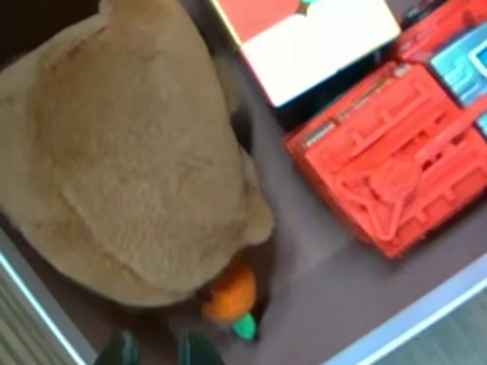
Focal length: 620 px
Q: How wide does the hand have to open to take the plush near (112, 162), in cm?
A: about 8.0 cm
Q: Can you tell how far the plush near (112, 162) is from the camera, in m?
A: about 0.195 m
